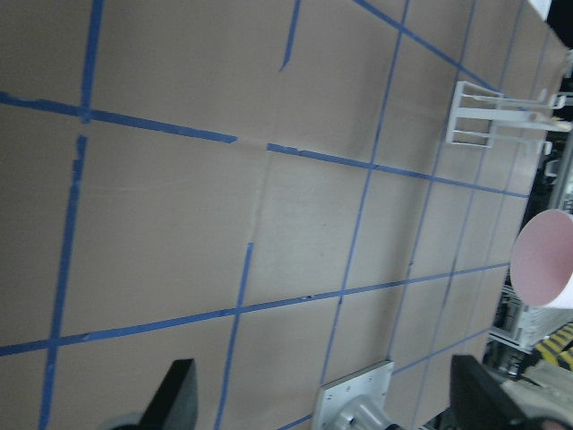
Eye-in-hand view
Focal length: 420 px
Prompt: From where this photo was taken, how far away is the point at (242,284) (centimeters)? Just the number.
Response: 59.8

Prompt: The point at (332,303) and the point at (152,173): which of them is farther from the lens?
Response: point at (332,303)

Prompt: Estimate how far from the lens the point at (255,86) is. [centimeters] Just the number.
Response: 53.6

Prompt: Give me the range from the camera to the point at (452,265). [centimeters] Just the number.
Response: 111.3

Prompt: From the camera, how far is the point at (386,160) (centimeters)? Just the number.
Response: 78.3

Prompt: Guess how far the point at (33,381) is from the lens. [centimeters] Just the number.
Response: 42.6

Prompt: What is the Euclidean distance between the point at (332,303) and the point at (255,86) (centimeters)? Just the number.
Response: 42.0

